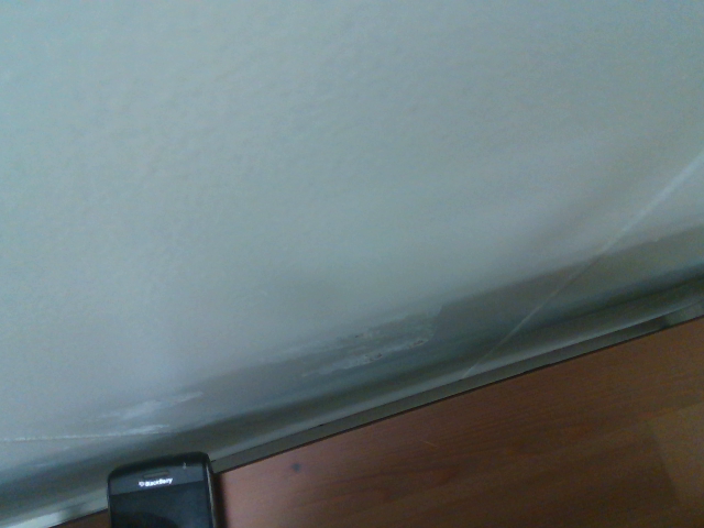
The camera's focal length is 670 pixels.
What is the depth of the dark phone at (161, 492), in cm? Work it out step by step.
Actual size ≈ 5.7 cm
Edge pixels: (108, 496), (212, 489)
Size in pixels = √((212 − 108)² + (496 − 489)²) = 104 px
Distance = focal length × actual size ÷ size in pixels = 670 × 5.7 ÷ 104 = 36.7 cm
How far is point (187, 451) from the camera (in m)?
0.399
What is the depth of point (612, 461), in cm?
36.9
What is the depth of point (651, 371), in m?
0.378
